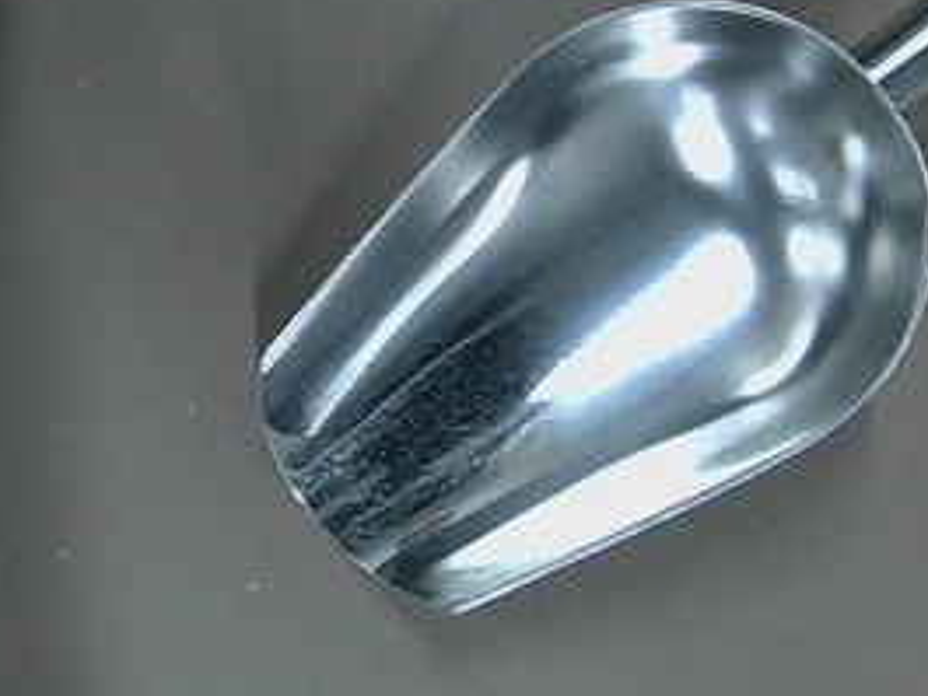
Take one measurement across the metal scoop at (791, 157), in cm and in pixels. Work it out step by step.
True span ≈ 8.2 cm
Edges: (712, 2), (894, 357)
Span in the image = √((894 − 712)² + (357 − 2)²) = 399 px
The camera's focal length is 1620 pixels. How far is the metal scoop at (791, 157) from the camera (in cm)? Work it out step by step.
Distance = focal length × true span ÷ span in the image = 1620 × 8.2 ÷ 399 = 33.3 cm
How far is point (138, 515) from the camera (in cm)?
36.8
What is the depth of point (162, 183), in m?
0.371
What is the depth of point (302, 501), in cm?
36.5
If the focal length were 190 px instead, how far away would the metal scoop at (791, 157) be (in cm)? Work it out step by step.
Distance = focal length × true span ÷ span in the image = 190 × 8.2 ÷ 399 = 3.9 cm
